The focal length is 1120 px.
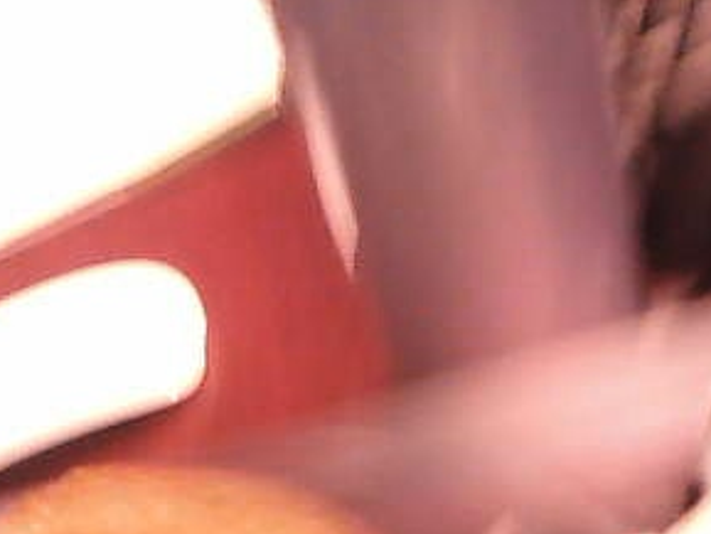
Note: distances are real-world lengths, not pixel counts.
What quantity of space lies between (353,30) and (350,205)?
0.159 feet

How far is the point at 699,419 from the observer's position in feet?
0.673

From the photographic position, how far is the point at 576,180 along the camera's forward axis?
0.245m

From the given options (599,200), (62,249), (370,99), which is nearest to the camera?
(370,99)

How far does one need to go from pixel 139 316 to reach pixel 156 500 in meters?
0.200

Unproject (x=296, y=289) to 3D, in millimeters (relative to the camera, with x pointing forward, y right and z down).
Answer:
(362, -19, 7)

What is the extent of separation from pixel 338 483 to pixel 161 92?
30.2cm

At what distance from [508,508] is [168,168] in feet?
0.859

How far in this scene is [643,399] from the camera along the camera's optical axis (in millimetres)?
204

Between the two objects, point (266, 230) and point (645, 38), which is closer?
point (645, 38)

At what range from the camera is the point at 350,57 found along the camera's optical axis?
0.706 feet

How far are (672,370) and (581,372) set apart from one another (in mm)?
16

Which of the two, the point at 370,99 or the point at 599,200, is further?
the point at 599,200

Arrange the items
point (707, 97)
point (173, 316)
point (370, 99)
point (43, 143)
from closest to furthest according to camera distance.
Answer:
point (370, 99) → point (707, 97) → point (173, 316) → point (43, 143)

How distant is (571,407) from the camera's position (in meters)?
0.205

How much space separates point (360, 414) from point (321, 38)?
0.130m

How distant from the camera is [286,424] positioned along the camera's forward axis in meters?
0.319

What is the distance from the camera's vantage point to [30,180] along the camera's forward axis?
454mm

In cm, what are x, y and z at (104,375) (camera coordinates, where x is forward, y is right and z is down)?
(34.5, -7.9, 3.4)

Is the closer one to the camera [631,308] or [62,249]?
[631,308]

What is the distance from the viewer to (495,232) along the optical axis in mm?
240

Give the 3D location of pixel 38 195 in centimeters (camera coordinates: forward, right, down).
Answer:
(44.4, -12.8, -2.9)

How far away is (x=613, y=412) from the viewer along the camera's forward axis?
0.673 ft
